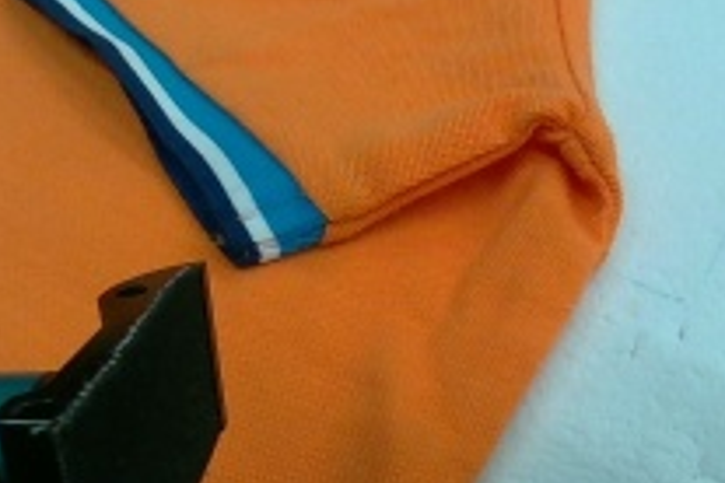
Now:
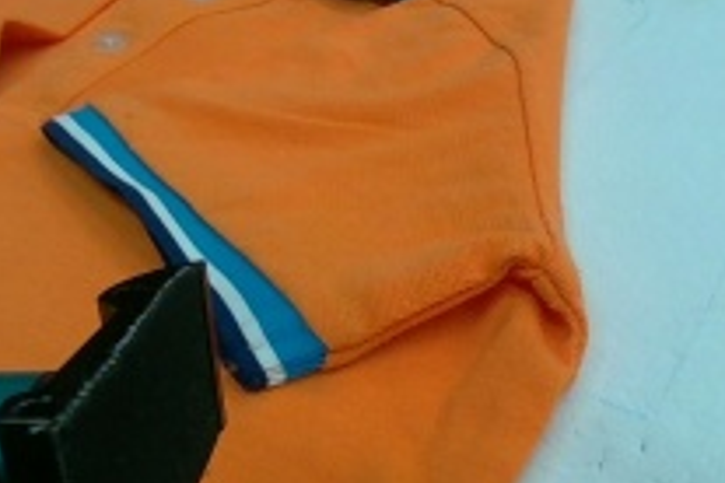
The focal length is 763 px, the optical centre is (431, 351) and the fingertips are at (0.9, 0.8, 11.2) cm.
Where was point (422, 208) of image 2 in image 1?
[435, 65]
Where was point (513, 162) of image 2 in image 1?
[538, 15]
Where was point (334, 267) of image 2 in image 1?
[335, 130]
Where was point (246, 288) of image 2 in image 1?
[235, 152]
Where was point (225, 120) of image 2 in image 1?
out of view
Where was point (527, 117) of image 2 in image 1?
out of view
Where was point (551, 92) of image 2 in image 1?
out of view
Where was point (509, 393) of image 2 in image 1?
[532, 271]
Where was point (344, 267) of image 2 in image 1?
[347, 130]
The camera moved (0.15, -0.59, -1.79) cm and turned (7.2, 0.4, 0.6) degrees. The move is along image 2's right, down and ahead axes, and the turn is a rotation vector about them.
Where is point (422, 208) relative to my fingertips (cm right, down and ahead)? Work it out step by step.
Match in image 1: (435, 65)
Lens distortion: small
Without the rotation = (435, 65) rotated by (-7.2, -0.4, -0.6) degrees = (427, 170)
Disparity in y = 170 - 208 = -38 px
Pixels from centre = 170 - 351 = -181 px
Depth = (focal length * move down - pixels from centre * move ahead) / disparity = (763 * (-0.59) - (-181) * (-1.79)) / (-38) = (-450.17 - 323.99) / (-38) = -774.16 / (-38) = 20.4 cm
Right of the camera = (x - centre x) * depth / focal length = (422 - 431) * 20.4 / 763 = -0.2 cm
Down from the camera = (y - centre y) * depth / focal length = (208 - 351) * 20.4 / 763 = -3.8 cm
From the fingertips = (right, down, depth) - fingertips = (-0.2, -3.8, 20.4) - (0.9, 0.8, 11.2) = (-1.1, -4.6, 9.2) cm
Between the fingers? no
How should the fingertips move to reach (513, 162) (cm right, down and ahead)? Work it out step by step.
Match in image 1: (538, 15)
Lens distortion: small
Without the rotation = (538, 15) rotated by (-7.2, -0.4, -0.6) degrees = (525, 123)
Disparity in y = 123 - 162 = -39 px
Pixels from centre = 123 - 351 = -228 px
Depth = (focal length * move down - pixels from centre * move ahead) / disparity = (763 * (-0.59) - (-228) * (-1.79)) / (-39) = (-450.17 - 408.12) / (-39) = -858.29 / (-39) = 22.0 cm
Right of the camera = (x - centre x) * depth / focal length = (513 - 431) * 22.0 / 763 = 2.4 cm
Down from the camera = (y - centre y) * depth / focal length = (162 - 351) * 22.0 / 763 = -5.4 cm
From the fingertips = (right, down, depth) - fingertips = (2.4, -5.4, 22.0) - (0.9, 0.8, 11.2) = (1.5, -6.2, 10.8) cm
Between the fingers? no
